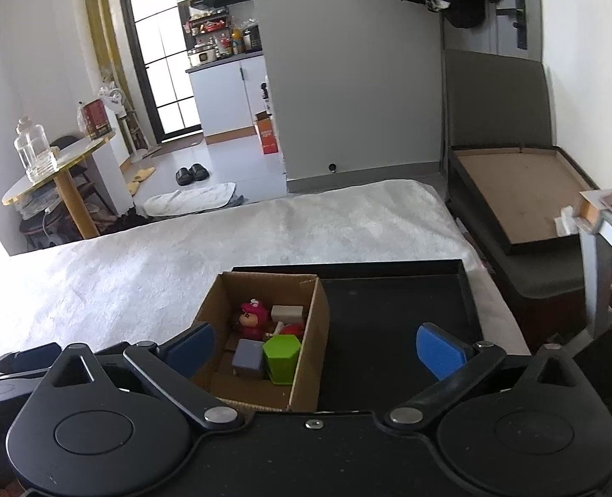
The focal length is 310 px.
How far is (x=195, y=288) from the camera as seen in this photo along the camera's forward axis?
22.03 inches

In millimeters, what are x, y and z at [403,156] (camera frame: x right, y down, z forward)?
(524, -494, 1587)

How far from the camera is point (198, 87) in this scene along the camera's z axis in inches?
88.43

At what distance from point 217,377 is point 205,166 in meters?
2.05

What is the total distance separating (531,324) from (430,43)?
134.4cm

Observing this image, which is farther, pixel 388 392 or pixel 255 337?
pixel 255 337

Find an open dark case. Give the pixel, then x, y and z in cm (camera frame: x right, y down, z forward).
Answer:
(513, 194), at (46.6, -12.2, 59.0)

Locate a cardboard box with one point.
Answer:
(310,342)

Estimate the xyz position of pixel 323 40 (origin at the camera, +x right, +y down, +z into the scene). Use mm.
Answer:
(73, -942, 1202)

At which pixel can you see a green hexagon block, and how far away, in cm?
[281, 357], 35.0 cm

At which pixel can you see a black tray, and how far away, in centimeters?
(391, 308), 44.9 centimeters

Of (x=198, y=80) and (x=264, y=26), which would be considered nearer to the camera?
(x=264, y=26)

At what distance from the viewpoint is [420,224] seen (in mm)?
580

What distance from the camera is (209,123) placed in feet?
8.07

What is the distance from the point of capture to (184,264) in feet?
2.04

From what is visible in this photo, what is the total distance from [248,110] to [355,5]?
1493mm

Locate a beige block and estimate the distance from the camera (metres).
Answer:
[287, 311], 0.429 metres

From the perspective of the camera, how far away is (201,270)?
1.963 feet

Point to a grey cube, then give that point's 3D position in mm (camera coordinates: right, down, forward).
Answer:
(249, 357), at (-70, 134, 369)

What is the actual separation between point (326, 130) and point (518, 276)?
1.25 m

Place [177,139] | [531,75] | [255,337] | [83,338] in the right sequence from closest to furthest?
[255,337], [83,338], [531,75], [177,139]

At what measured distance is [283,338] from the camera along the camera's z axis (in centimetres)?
37.9

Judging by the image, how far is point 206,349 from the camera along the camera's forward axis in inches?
4.48
